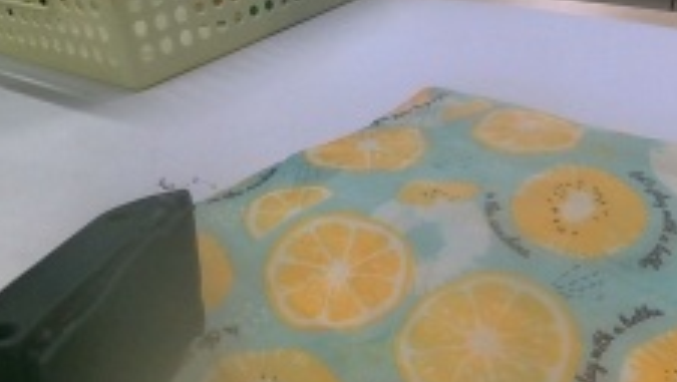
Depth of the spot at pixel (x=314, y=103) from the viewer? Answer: around 37.1 cm
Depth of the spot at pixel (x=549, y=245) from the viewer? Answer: around 21.3 cm
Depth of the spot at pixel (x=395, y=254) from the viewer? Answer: around 22.4 cm
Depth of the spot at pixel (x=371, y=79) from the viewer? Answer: around 38.9 cm
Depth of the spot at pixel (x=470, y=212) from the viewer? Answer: around 23.3 cm
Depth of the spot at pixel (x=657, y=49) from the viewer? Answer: around 37.4 cm
